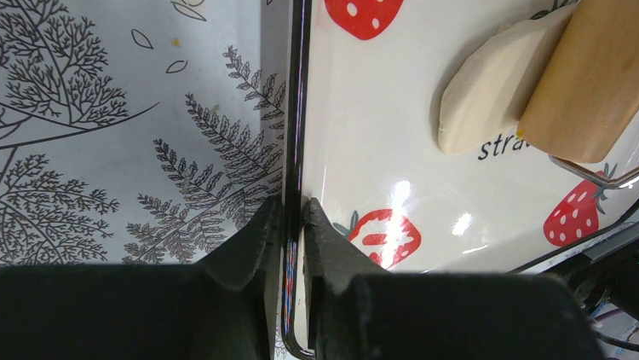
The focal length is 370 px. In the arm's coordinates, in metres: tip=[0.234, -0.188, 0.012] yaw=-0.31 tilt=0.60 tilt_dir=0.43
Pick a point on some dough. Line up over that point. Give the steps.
Dough: at (488, 93)
Spot straight below the gripper: (290, 205)
Gap right in the picture ≈ 0.099 m
Gap up in the picture ≈ 0.036 m
Picture right, in the arm's axes = (cos(yaw), sin(yaw)) = (cos(-0.31), sin(-0.31)) = (0.952, -0.305)
Picture up, in the arm's axes = (-sin(yaw), cos(yaw)) = (0.305, 0.952)
Move = gap right · picture right + gap up · picture up = 0.099 · (0.952, -0.305) + 0.036 · (0.305, 0.952) = (0.105, 0.004) m
Goal = tip + move = (0.234, -0.188) + (0.105, 0.004) = (0.339, -0.184) m
Length of the move = √(0.105² + 0.004²) = 0.105 m
Lined up to begin with (within 0.02 m)? 0.105 ≥ 0.02, so no
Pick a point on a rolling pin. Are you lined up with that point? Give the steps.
Rolling pin: at (595, 84)
Spot straight below the gripper: (290, 205)
Gap right in the picture ≈ 0.133 m
Gap up in the picture ≈ 0.043 m
Picture right, in the arm's axes = (cos(yaw), sin(yaw)) = (cos(-0.31), sin(-0.31)) = (0.952, -0.305)
Picture up, in the arm's axes = (-sin(yaw), cos(yaw)) = (0.305, 0.952)
Move = gap right · picture right + gap up · picture up = 0.133 · (0.952, -0.305) + 0.043 · (0.305, 0.952) = (0.140, 0.000) m
Goal = tip + move = (0.234, -0.188) + (0.140, 0.000) = (0.374, -0.188) m
Length of the move = √(0.140² + 0.000²) = 0.140 m
Lined up (within 0.02 m)? 0.140 ≥ 0.02, so no
